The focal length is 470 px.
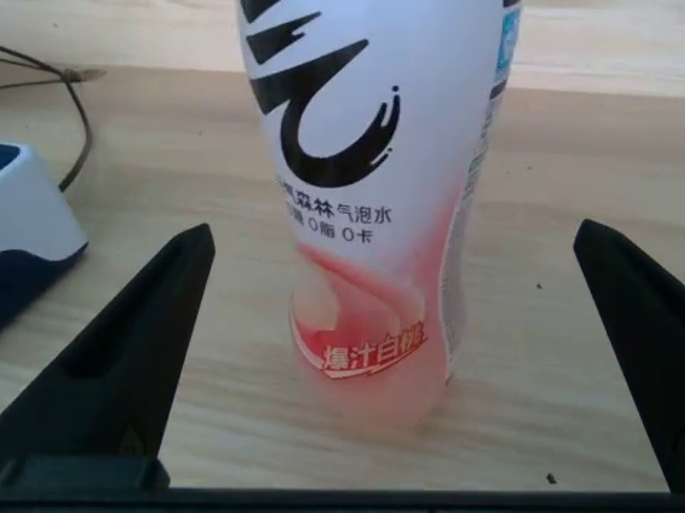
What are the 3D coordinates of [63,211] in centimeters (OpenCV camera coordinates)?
(-15.7, -2.5, 26.9)

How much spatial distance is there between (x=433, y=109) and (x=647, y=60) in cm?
42.4

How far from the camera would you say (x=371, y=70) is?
87 millimetres

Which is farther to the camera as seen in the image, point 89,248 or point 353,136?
point 89,248

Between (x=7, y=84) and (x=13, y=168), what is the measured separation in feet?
1.315

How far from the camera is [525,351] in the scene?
21.4 cm

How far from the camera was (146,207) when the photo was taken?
12.94 inches

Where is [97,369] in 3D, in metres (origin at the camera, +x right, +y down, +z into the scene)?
(-0.042, 0.020, 0.083)

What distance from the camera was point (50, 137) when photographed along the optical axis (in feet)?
1.398

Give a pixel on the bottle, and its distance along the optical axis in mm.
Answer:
[371, 200], 108 mm

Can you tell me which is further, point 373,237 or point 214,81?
point 214,81

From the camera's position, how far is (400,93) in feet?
0.295

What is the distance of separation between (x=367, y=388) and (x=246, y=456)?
0.204 ft

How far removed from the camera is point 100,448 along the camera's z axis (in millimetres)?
71

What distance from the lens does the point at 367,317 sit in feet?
0.454

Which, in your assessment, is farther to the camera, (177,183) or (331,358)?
(177,183)

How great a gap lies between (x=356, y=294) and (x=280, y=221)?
0.180 m

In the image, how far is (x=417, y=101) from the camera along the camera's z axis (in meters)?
0.092
